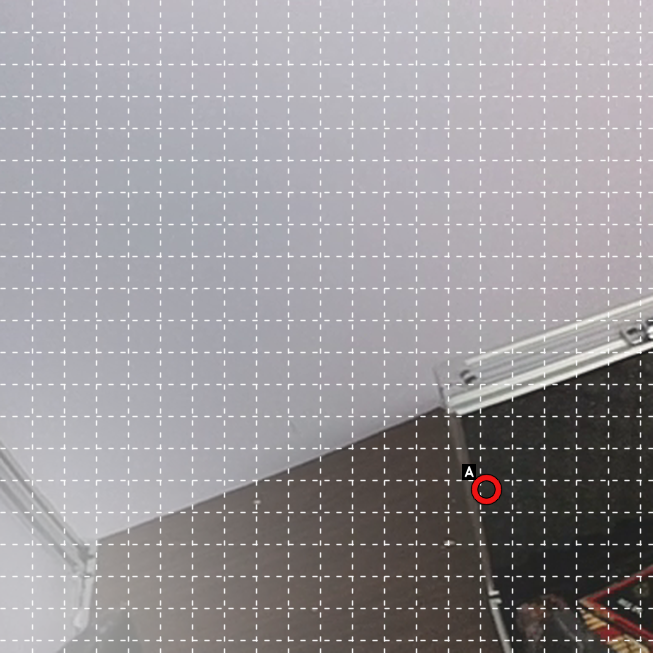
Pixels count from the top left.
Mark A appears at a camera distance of 30 cm.
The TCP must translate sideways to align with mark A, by 8 cm right.
